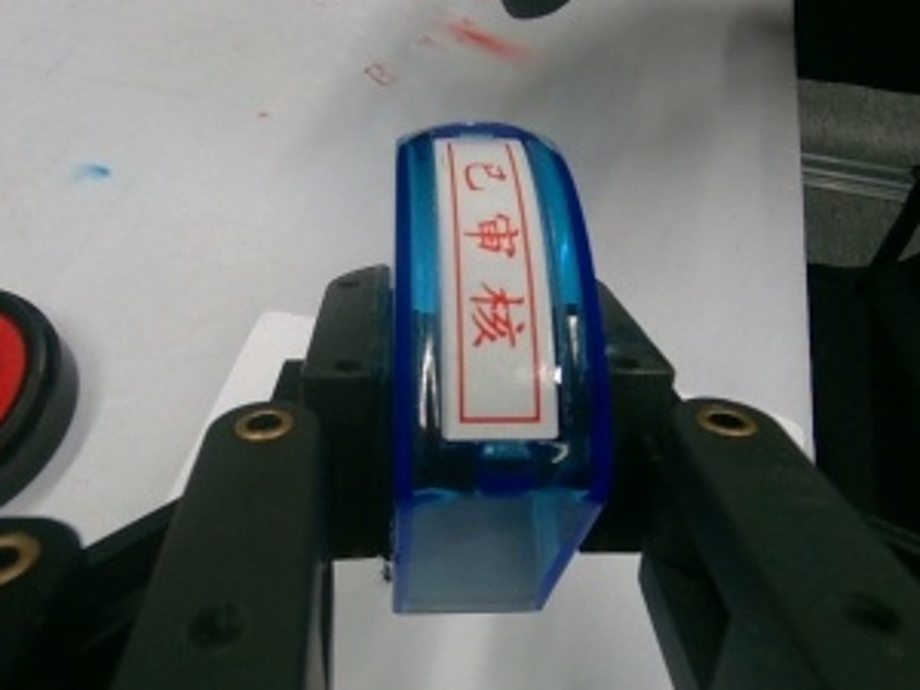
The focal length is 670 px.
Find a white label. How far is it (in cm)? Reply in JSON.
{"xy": [495, 311], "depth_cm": 7.6}
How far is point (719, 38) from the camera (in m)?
0.262
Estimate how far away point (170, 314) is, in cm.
18.9
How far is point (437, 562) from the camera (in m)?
0.086
